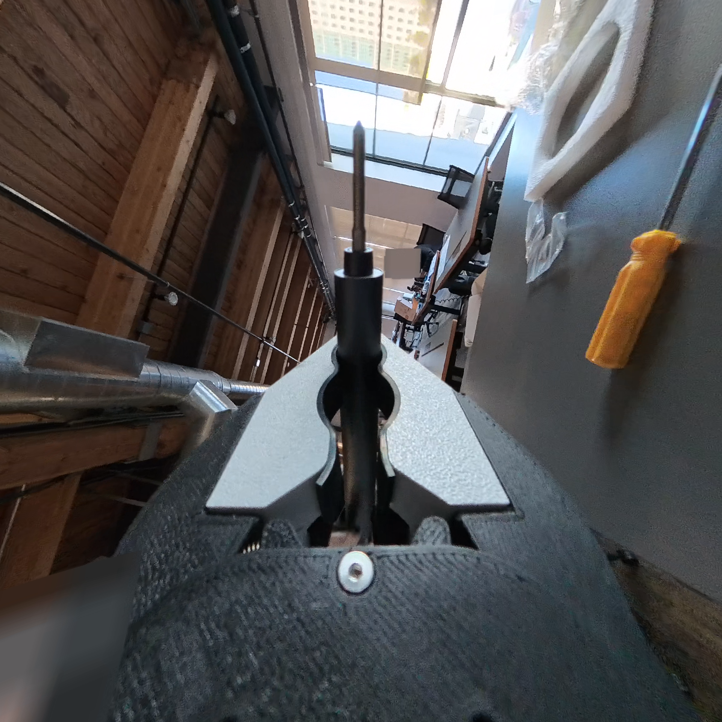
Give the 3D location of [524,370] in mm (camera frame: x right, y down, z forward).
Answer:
(142, 8, 263)

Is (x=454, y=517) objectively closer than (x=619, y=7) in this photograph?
Yes

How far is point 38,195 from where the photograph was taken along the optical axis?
1.80 meters

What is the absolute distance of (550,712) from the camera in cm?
3.7

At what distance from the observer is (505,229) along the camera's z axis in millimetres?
393

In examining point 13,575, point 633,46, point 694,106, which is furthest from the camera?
point 13,575

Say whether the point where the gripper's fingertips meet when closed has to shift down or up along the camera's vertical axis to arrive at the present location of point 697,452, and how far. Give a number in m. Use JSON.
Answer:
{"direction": "down", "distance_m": 0.049}

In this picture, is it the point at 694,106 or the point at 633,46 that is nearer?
the point at 694,106

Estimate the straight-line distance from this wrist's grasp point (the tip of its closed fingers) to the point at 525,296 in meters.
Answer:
0.22

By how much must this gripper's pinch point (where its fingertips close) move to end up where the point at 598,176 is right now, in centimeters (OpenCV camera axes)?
(17.6, -12.2, 6.9)

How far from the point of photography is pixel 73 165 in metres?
1.95

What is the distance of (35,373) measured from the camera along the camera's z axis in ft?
4.42

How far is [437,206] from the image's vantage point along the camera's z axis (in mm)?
4969

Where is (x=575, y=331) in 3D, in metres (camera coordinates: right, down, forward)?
(0.147, -0.021, 0.209)

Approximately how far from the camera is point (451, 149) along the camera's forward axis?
4.30 meters

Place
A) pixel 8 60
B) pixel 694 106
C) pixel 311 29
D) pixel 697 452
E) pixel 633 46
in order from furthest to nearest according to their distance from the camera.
1. pixel 311 29
2. pixel 8 60
3. pixel 633 46
4. pixel 694 106
5. pixel 697 452

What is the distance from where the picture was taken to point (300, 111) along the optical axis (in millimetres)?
3859

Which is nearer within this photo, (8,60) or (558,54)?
(558,54)

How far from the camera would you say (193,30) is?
8.292 ft

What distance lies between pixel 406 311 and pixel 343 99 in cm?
289.4

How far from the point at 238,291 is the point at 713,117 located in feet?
15.80

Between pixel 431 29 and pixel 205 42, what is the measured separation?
84.87 inches

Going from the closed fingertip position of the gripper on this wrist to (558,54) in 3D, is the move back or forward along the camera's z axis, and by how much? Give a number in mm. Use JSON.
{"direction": "forward", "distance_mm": 188}

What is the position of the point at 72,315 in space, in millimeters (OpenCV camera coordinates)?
(-2066, -327, 2171)

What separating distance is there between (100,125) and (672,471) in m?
3.18

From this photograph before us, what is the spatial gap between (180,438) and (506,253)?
297.3 centimetres

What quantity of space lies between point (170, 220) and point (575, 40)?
3.43 m
